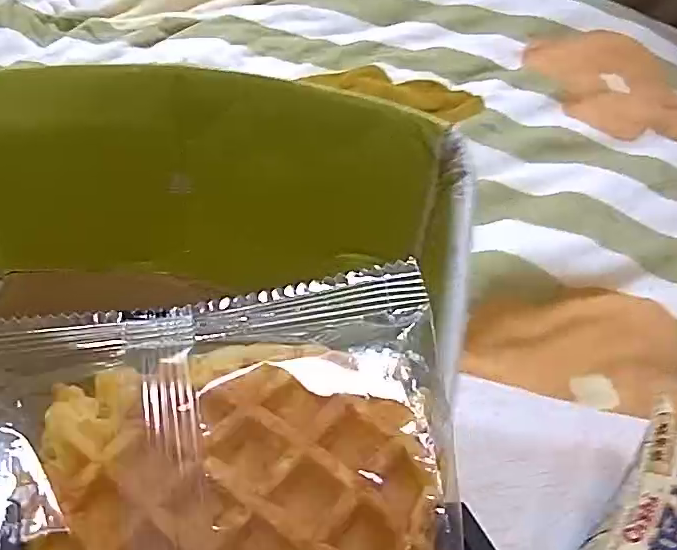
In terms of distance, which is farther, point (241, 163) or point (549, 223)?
point (549, 223)

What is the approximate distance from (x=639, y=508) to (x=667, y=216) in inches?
24.10

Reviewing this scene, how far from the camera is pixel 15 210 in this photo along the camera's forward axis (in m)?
0.309

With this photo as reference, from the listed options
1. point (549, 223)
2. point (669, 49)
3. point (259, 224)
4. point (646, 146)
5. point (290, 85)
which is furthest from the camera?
point (669, 49)

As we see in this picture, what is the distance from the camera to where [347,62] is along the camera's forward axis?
0.864m

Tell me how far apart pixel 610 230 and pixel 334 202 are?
1.691 ft

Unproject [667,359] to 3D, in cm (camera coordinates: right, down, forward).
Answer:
(36.4, 7.9, 59.9)

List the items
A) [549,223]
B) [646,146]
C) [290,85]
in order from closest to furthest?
[290,85]
[549,223]
[646,146]

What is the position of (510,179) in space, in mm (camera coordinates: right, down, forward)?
(212, -119, 727)

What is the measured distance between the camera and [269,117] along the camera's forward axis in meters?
0.280

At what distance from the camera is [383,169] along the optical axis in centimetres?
27.8

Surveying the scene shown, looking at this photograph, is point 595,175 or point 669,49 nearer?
point 595,175

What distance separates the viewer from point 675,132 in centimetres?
84.2

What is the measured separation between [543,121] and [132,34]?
2.001 feet

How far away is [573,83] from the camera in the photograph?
874 mm

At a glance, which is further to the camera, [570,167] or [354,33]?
[354,33]

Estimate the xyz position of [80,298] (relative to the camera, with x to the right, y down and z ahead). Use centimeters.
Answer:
(-14.9, 1.2, 33.5)

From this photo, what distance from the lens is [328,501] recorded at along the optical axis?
0.327 feet

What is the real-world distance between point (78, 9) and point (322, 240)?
828 mm

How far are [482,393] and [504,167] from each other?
0.460 m

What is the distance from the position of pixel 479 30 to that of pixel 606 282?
0.494 meters

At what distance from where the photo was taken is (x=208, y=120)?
0.285 meters

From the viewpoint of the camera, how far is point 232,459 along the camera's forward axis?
10.2 centimetres
